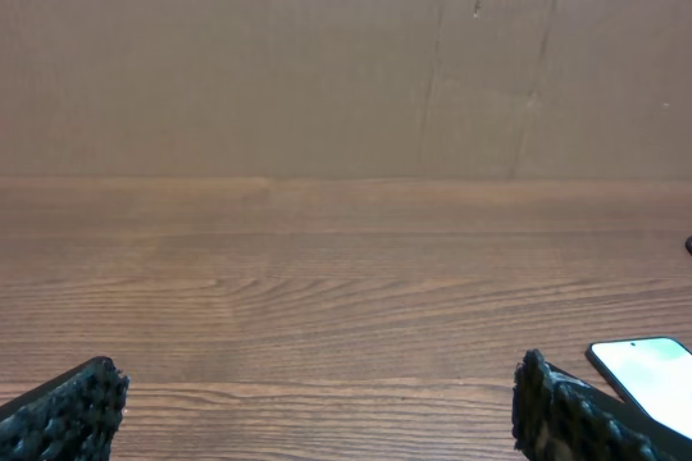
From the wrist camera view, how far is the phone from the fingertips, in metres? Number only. 0.325
